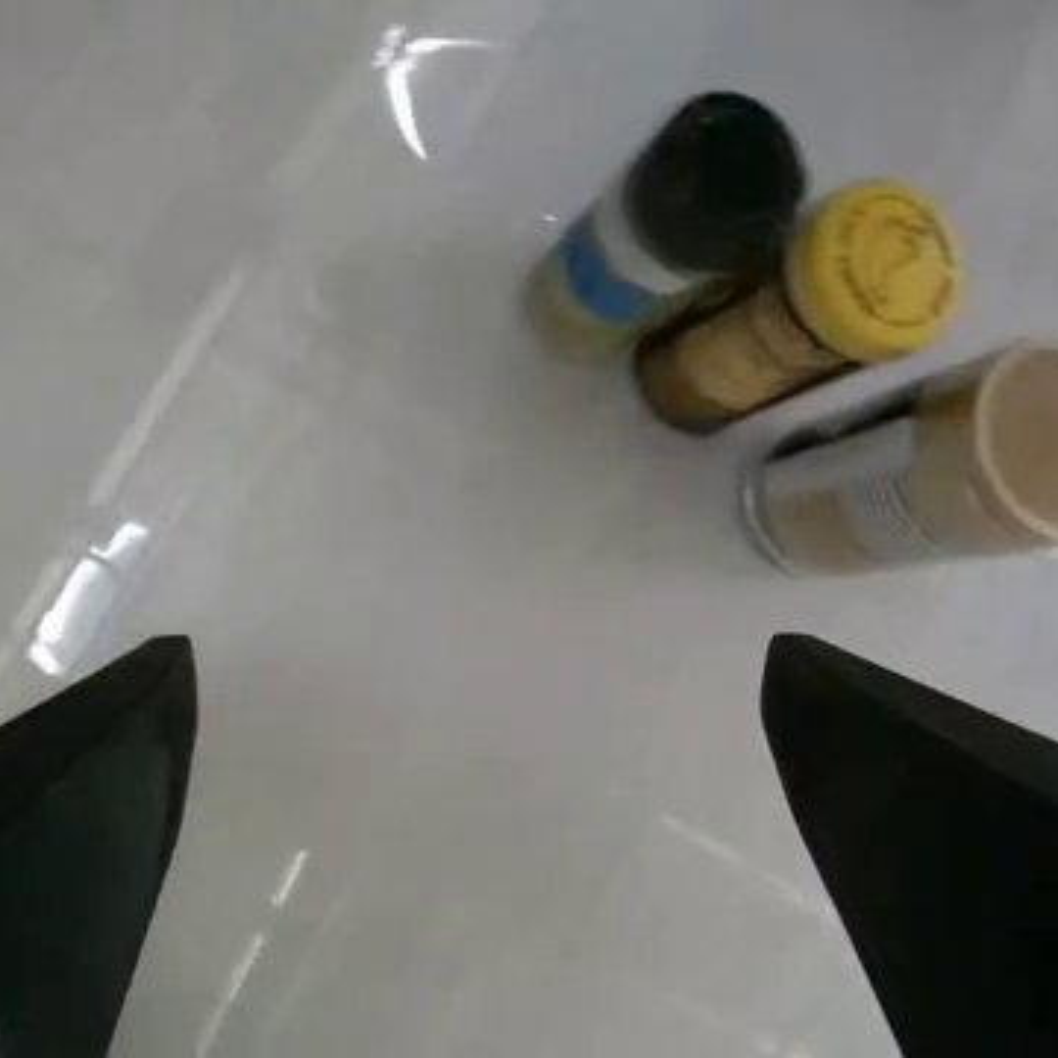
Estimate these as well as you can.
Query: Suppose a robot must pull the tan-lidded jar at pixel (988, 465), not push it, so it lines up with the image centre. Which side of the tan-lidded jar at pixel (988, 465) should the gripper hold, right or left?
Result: Left
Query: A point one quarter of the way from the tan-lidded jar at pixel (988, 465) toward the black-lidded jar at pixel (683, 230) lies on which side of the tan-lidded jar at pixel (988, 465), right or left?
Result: Left
